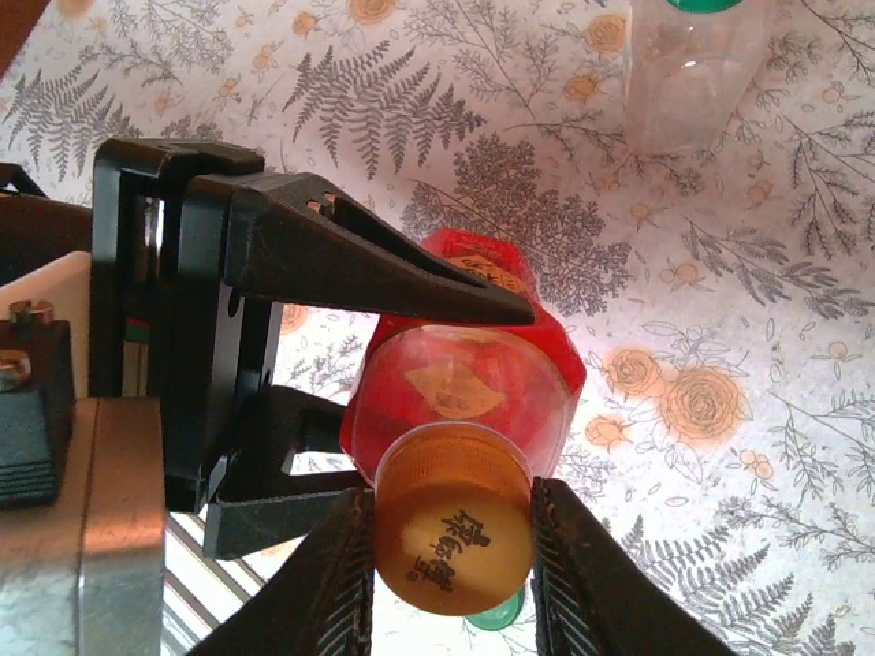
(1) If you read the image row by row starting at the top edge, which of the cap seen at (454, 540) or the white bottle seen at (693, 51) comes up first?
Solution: The white bottle.
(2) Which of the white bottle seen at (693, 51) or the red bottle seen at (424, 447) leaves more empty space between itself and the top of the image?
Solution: The red bottle.
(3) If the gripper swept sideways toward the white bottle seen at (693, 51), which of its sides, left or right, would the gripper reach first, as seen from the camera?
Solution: Left.
